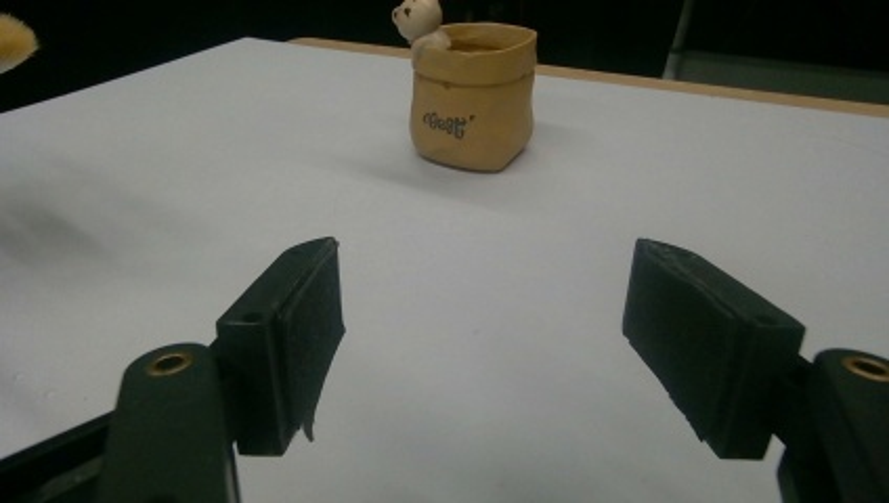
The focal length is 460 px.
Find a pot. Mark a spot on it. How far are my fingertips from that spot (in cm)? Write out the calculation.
Where the fingertips would meet: at (479, 277), depth ≈ 11.2 cm
Pot: at (472, 95), depth ≈ 26.9 cm
Forward = object depth - fingertip depth = 26.9 - 11.2 = 15.7 cm
Right of the fingertips ≈ 0.8 cm
Down from the fingertips ≈ -9.8 cm
Distance = sqrt(forward^2 + right^2 + down^2) = sqrt(15.7^2 + 0.8^2 + (-9.8)^2) = 18.5 cm
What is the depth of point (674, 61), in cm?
147.5
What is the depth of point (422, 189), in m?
0.29
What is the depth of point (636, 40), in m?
1.50
